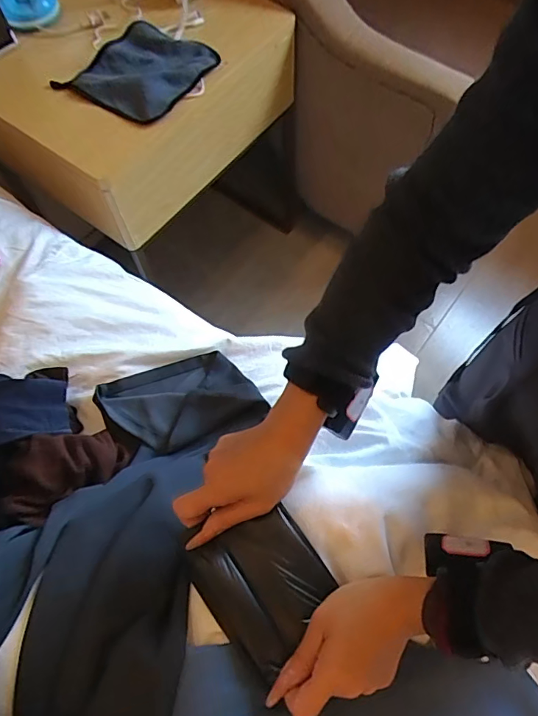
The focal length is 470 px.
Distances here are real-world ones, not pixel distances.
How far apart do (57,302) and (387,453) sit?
1.766ft

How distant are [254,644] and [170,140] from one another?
82.7 cm

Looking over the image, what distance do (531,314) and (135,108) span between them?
76.2cm

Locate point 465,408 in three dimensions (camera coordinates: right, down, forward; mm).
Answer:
(260, 69, 590)

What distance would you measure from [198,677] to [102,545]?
0.160 meters

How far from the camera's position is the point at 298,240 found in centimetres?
153.3

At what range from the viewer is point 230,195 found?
1.567m

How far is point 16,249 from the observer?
0.821 m

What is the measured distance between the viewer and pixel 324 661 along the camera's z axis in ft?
1.036

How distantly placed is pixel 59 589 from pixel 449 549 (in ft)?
1.146

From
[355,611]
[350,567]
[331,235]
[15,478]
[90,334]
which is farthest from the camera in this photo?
[331,235]

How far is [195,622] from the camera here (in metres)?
0.370

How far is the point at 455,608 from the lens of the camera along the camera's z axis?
0.294m

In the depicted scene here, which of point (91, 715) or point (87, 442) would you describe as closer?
point (91, 715)

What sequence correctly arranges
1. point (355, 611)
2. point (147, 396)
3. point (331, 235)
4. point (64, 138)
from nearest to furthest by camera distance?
point (355, 611), point (147, 396), point (64, 138), point (331, 235)

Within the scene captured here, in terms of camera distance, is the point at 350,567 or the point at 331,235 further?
the point at 331,235

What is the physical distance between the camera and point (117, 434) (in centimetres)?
61.9

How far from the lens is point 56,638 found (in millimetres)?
389

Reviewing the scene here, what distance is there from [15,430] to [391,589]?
1.609ft

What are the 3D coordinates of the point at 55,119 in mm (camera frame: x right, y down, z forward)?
(-353, -393, 862)

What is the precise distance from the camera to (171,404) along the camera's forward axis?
2.026 feet

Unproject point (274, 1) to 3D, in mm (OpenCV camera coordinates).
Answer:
(19, -685, 988)

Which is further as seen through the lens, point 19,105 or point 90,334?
point 19,105
